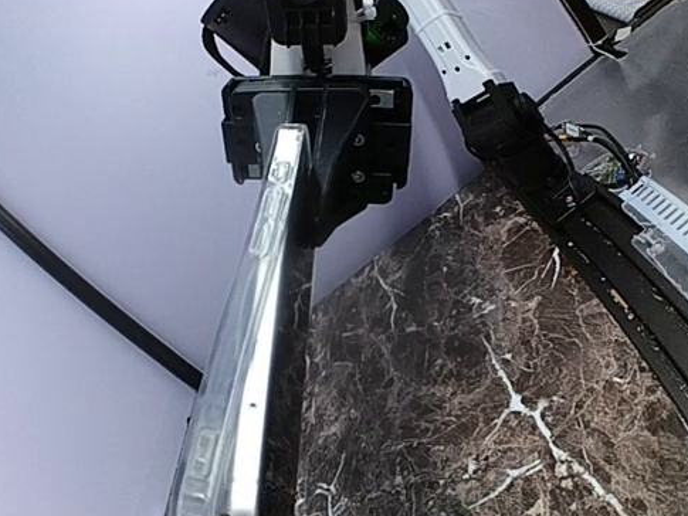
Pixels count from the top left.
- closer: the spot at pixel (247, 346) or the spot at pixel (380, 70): The spot at pixel (247, 346).
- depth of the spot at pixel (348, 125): 21.4 cm.
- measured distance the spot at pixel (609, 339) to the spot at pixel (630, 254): 9.4 cm.
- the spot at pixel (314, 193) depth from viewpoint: 18.8 cm.
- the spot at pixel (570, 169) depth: 54.1 cm.
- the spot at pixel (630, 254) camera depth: 40.4 cm.
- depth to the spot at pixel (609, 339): 36.5 cm.
